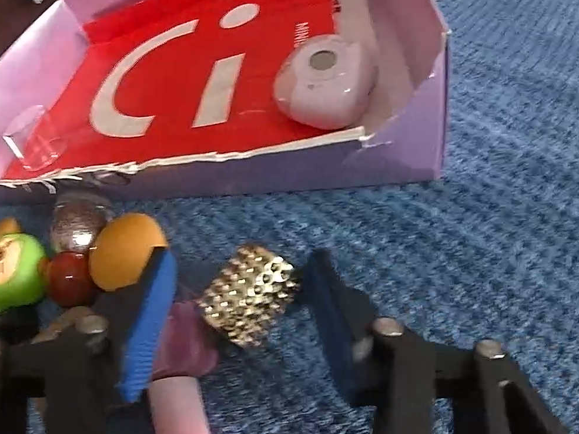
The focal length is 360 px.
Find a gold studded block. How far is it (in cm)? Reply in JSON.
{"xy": [255, 285], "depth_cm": 10.7}
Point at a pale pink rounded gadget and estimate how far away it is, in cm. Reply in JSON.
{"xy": [324, 83], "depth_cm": 14.9}
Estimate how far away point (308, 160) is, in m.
0.120
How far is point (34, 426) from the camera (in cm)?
11.4
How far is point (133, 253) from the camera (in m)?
0.137
